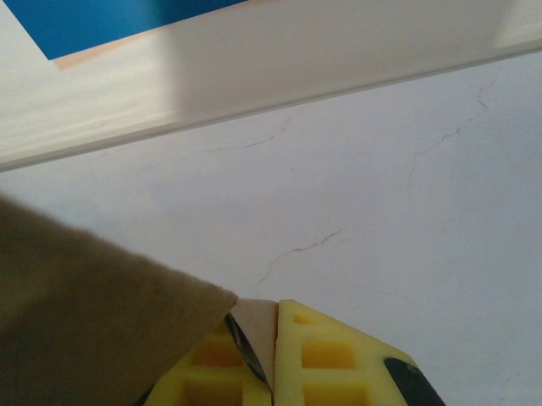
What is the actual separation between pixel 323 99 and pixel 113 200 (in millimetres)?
296

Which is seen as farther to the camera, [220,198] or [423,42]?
[423,42]

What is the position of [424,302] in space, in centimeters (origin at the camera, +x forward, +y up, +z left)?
(23.1, -6.9, -10.8)

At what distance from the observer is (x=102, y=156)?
19.40 inches

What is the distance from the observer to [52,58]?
44.2 centimetres

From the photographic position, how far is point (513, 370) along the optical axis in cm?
19.2

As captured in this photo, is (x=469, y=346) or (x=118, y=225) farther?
(x=118, y=225)

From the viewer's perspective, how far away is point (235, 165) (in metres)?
0.392

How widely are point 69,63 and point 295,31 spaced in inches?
12.11

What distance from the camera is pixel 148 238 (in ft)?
1.140

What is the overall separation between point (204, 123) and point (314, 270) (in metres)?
0.310

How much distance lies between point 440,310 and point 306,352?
0.193 meters

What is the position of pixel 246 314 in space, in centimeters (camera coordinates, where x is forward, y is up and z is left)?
(8.4, -2.8, 0.6)

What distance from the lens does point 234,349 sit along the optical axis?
0.072 meters

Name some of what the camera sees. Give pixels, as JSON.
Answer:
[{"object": "box", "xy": [85, 313]}]

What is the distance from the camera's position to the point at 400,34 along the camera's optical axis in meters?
0.405

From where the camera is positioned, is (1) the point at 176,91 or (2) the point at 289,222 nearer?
(2) the point at 289,222

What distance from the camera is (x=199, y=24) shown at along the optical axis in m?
0.405
